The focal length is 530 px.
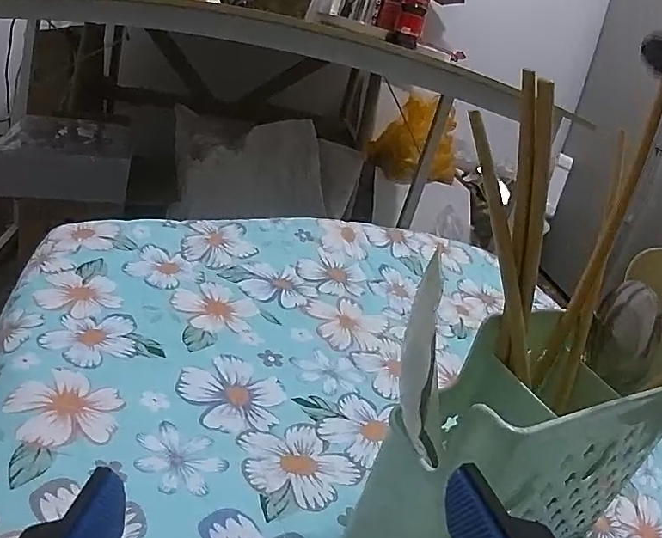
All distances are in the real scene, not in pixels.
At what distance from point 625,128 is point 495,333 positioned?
6.859 ft

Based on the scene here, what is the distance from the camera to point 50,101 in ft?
4.382

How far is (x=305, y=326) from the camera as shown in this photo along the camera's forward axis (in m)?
0.417

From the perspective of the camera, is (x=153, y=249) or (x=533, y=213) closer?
(x=533, y=213)

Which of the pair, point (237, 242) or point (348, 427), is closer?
point (348, 427)

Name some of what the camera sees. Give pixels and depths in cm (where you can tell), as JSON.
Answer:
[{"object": "floral tablecloth", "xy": [199, 396], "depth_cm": 31.3}, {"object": "green perforated utensil holder", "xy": [534, 448], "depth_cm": 15.5}, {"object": "knife", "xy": [426, 345]}]

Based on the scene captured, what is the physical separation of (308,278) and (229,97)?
1398mm

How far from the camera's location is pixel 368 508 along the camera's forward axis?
20.9 cm

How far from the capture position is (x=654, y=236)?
5.985 feet

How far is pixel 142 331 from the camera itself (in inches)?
13.90

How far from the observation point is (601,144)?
2.004 meters

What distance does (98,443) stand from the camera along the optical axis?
251 millimetres

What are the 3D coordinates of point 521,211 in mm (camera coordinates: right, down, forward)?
(71, -23, 188)

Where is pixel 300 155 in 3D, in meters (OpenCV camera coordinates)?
(-0.078, -0.305, 1.389)

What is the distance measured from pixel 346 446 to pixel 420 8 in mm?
1149

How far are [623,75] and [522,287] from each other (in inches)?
87.14

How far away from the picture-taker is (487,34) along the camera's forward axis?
2.027 meters
